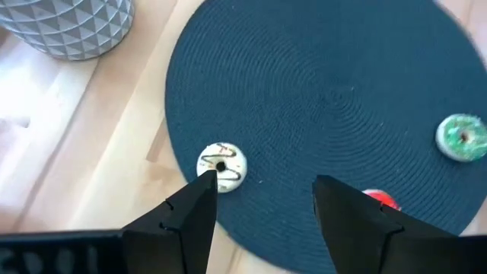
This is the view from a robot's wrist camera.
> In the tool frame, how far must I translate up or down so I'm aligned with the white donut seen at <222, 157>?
down 44 mm
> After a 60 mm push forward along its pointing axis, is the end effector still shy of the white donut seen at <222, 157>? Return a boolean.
true
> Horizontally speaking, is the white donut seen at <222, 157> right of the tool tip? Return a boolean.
false
